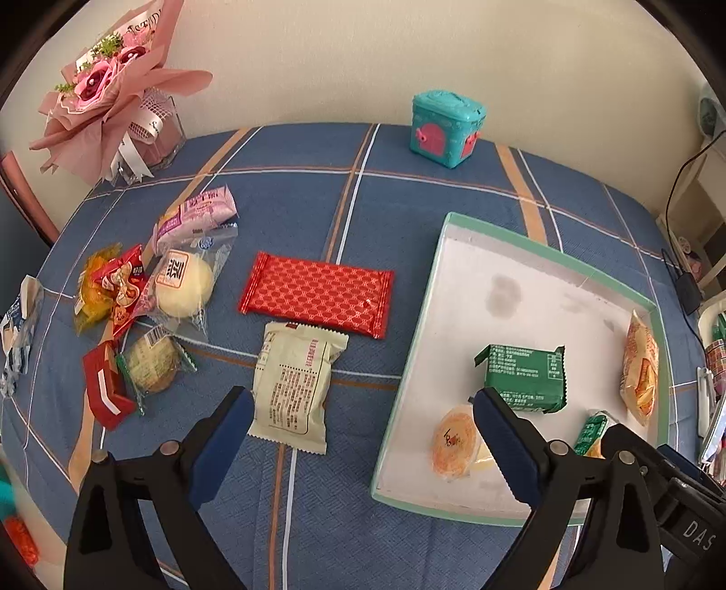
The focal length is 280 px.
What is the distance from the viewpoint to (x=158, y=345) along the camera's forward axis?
18.1 cm

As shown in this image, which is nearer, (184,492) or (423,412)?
(184,492)

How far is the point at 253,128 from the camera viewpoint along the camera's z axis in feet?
1.230

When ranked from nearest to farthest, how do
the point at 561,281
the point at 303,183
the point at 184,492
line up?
the point at 184,492 < the point at 561,281 < the point at 303,183

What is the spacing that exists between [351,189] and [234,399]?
250 millimetres

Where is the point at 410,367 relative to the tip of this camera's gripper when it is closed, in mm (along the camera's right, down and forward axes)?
(35, 5, 62)

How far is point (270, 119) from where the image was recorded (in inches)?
15.45

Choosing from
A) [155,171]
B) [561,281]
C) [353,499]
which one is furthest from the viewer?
[155,171]

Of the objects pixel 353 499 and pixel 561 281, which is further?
pixel 561 281

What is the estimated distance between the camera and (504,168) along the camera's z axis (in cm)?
31.4

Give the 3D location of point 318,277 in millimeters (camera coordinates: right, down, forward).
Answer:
(-35, -28, 219)

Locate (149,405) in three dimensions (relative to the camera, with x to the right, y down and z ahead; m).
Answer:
(-0.178, 0.079, 0.174)

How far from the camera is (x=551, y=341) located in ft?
0.654

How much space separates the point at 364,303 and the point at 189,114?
52.7cm

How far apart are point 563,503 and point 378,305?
18.2cm

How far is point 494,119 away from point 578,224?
22.6cm

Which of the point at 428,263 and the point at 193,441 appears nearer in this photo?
the point at 193,441

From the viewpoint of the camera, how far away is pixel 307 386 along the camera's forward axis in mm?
172

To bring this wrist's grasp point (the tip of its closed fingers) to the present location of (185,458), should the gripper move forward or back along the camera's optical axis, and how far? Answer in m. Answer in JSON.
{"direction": "back", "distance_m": 0.072}

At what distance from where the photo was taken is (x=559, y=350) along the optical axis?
6.95 inches

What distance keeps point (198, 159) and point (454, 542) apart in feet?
1.813

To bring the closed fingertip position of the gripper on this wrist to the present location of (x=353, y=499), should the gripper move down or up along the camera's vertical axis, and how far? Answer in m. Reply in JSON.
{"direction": "down", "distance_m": 0.088}

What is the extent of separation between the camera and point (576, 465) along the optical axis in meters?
0.053

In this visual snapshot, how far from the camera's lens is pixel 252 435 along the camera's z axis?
0.171 meters

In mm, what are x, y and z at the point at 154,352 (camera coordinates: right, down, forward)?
(-167, 33, 178)

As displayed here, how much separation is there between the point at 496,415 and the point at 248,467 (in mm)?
162

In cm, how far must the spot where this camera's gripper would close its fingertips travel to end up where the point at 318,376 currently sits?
5.3
